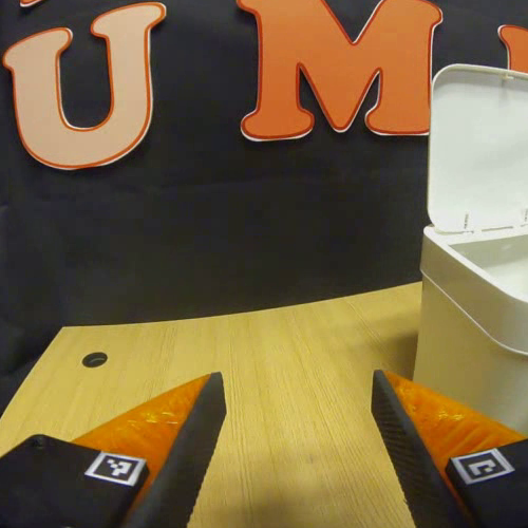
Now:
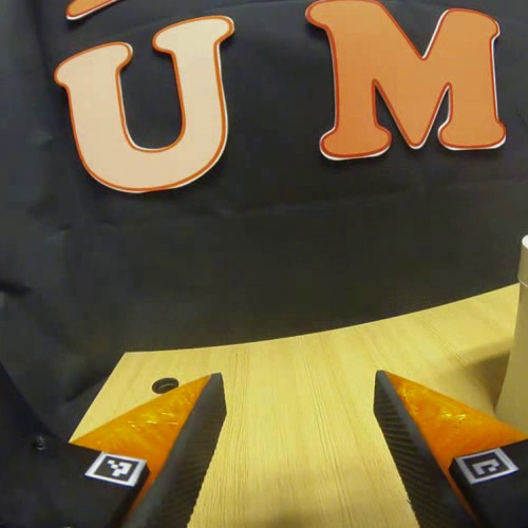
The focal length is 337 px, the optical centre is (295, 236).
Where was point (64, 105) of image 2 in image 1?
[9, 86]
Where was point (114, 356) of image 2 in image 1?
[50, 330]
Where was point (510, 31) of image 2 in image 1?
[456, 19]
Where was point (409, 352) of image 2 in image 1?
[330, 336]
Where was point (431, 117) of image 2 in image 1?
[358, 102]
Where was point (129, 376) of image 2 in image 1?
[63, 350]
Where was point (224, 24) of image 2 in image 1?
[157, 10]
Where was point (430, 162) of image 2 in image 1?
[357, 145]
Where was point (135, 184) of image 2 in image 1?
[67, 161]
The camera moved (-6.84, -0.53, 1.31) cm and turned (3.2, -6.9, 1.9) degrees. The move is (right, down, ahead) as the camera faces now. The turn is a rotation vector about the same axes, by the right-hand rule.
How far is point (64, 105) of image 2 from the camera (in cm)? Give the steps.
Same point in image 1: (9, 86)
Lens distortion: too large to triangulate
Depth by eye ~ 44.4 cm
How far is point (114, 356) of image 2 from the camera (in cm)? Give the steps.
Same point in image 1: (50, 330)
Lens distortion: too large to triangulate
Depth by eye ~ 61.0 cm
